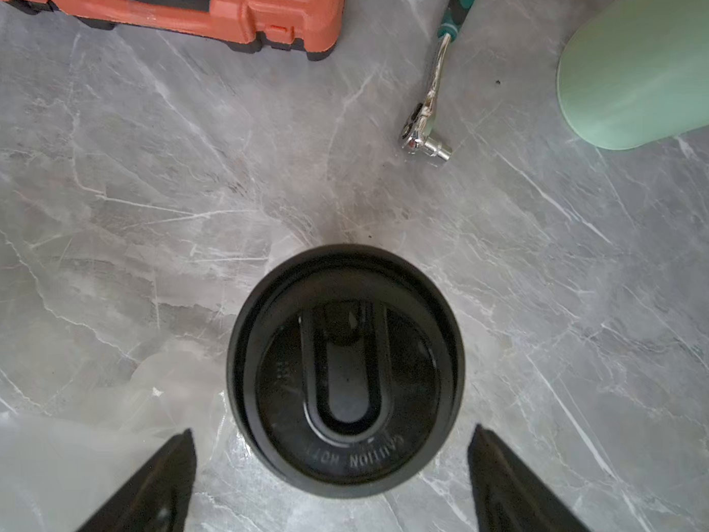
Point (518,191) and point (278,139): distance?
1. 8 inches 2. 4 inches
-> 1.
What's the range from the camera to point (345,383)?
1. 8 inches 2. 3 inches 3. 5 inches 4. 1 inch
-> 3.
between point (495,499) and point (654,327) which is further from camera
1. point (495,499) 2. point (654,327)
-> 2.
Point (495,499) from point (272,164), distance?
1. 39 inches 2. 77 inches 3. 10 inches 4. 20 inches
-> 3.
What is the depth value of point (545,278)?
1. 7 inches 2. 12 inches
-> 2.
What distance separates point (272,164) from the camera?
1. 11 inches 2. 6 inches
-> 1.
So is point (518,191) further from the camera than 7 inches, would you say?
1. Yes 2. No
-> 1.
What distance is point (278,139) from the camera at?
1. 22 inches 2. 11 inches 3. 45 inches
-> 2.
